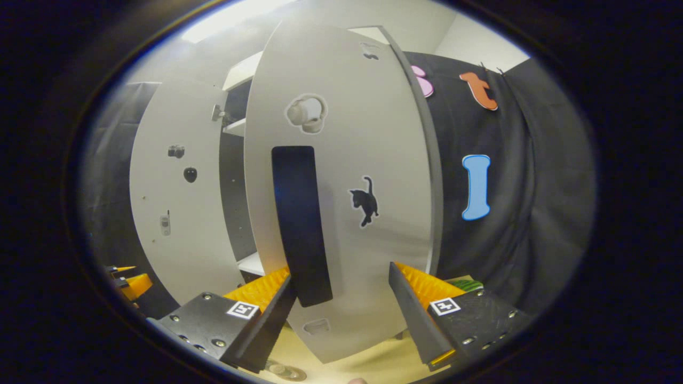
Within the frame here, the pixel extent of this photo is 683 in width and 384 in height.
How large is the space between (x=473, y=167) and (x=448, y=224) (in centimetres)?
27.4

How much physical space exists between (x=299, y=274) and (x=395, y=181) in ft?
0.458

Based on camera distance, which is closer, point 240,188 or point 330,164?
point 330,164

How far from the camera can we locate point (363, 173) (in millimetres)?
164

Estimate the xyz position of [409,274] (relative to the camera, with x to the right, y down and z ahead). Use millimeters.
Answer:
(53, 70, 115)

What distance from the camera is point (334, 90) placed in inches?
5.80

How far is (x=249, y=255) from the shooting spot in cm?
45.1

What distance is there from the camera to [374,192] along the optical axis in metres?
0.168

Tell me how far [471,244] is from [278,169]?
2.551ft

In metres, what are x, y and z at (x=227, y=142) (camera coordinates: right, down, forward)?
(-0.326, -0.172, 0.380)

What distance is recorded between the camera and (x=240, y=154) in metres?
0.444

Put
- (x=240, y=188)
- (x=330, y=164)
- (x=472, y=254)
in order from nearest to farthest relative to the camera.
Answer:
(x=330, y=164) < (x=240, y=188) < (x=472, y=254)

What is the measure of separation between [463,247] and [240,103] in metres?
1.033

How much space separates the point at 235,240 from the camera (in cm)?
39.5

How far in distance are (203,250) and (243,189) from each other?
24.5cm

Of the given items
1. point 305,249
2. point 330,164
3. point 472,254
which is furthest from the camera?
point 472,254

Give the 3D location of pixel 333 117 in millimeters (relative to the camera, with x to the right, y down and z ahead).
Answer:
(-8, -87, 149)

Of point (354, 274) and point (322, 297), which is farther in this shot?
point (354, 274)

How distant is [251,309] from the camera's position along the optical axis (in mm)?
62

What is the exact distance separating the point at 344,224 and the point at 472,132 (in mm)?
689

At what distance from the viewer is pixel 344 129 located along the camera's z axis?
154 millimetres

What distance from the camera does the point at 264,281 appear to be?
0.103 metres

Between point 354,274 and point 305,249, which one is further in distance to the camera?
point 354,274
